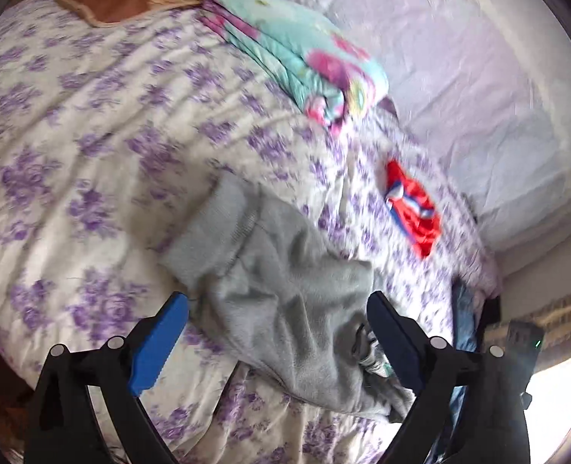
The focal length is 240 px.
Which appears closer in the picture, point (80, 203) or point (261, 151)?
point (80, 203)

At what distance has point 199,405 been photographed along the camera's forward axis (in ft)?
0.518

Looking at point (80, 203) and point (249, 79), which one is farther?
point (249, 79)

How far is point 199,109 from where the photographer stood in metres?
0.265

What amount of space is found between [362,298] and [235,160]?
9.76 inches

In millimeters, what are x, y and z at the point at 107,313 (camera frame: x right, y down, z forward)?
(-143, 67, 140)

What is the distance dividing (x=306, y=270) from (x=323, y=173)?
0.638ft

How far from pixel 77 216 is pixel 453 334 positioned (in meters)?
0.938

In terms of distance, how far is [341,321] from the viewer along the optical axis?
27.0 cm

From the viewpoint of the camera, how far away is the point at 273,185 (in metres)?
0.298

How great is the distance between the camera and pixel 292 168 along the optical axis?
328 mm

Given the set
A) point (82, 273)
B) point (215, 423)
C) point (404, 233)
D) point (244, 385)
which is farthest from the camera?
point (404, 233)

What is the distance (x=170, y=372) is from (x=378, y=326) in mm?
168

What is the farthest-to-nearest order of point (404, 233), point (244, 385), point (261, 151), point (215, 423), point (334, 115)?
point (404, 233) → point (334, 115) → point (261, 151) → point (244, 385) → point (215, 423)

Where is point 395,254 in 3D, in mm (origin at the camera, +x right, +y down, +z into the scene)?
(233, 47, 458)

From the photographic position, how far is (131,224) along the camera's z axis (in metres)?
0.180

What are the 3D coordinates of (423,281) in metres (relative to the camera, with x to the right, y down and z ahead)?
(0.359, 0.126, 0.522)

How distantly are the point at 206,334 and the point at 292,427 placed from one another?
0.160 m

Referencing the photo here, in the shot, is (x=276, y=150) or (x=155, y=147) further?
(x=276, y=150)

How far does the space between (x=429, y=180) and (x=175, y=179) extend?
74.6 cm

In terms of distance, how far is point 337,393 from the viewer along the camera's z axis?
0.760 feet

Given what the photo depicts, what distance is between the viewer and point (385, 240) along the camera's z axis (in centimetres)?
44.7

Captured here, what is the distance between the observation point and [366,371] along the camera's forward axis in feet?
0.893
